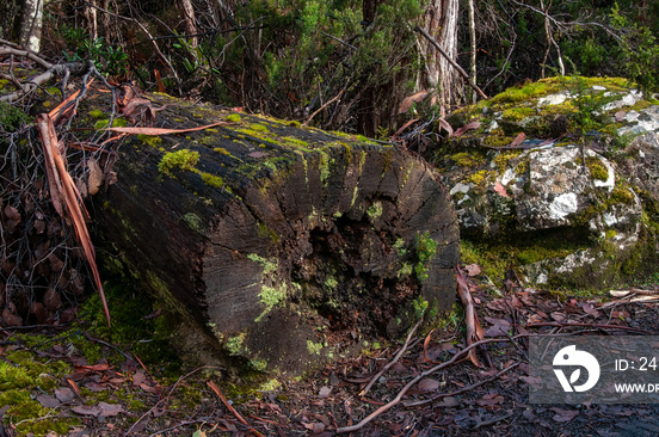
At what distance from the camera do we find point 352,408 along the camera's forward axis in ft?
8.83

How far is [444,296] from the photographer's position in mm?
3322

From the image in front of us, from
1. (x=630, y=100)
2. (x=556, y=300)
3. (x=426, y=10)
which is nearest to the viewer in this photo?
(x=556, y=300)

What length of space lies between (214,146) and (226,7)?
3.60 metres

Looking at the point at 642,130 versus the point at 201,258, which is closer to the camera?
the point at 201,258

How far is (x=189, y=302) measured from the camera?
250cm

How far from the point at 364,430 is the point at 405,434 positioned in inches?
7.3

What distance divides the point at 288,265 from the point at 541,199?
77.8 inches

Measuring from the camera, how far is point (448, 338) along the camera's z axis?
3259 millimetres

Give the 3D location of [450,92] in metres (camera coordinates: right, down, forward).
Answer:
(1.20, -1.25, 5.45)

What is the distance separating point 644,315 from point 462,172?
1511mm

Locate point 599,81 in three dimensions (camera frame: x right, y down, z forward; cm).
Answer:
(230, -116, 465)

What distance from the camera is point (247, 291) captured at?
253cm

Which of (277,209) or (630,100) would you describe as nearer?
(277,209)

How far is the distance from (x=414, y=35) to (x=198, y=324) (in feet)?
11.4

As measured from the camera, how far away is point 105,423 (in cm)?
238

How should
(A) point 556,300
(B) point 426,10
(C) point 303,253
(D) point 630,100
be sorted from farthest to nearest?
(B) point 426,10, (D) point 630,100, (A) point 556,300, (C) point 303,253

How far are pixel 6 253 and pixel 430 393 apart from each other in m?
2.39

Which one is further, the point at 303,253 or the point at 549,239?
the point at 549,239

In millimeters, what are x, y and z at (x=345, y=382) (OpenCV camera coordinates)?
(84, 843, 2897)

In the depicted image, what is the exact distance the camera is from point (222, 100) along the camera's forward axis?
5.00 metres

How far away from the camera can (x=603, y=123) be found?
414 centimetres

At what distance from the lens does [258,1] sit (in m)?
4.55
